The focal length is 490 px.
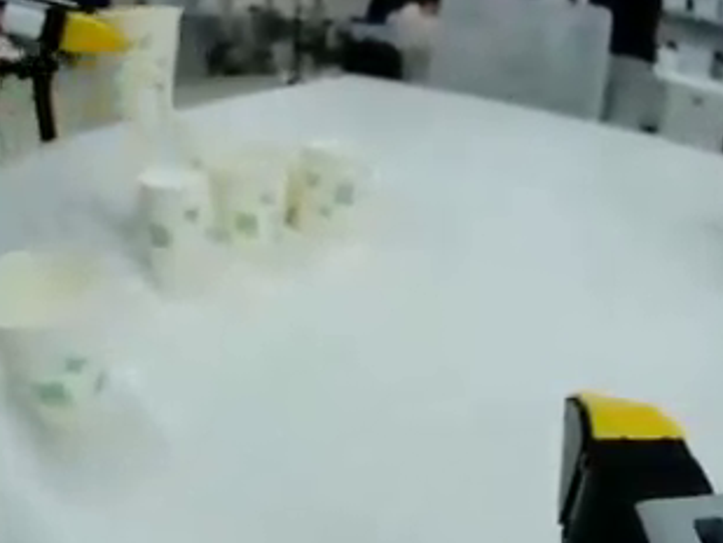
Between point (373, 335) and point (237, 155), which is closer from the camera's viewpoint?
point (373, 335)

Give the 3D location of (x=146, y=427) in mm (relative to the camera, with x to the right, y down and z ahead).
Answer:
(-110, 88, 239)

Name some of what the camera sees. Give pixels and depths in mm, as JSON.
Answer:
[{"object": "single cup", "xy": [43, 328], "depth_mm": 176}]

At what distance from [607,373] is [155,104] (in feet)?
1.24

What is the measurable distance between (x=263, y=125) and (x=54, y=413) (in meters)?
0.66

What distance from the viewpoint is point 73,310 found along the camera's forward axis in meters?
0.19

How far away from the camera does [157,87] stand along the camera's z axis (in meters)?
0.33

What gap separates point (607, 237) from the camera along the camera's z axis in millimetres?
486

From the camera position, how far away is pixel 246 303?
1.151ft

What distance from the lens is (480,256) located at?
0.44 meters

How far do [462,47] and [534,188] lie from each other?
0.69 metres

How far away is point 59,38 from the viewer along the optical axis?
0.902 feet

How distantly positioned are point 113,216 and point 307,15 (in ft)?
16.51

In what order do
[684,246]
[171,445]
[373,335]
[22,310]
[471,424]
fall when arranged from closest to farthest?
[22,310]
[171,445]
[471,424]
[373,335]
[684,246]

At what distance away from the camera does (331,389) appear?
0.28m

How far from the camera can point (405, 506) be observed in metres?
0.22

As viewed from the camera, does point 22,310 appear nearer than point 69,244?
Yes

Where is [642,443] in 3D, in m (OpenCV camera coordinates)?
(0.060, 0.038, 0.088)
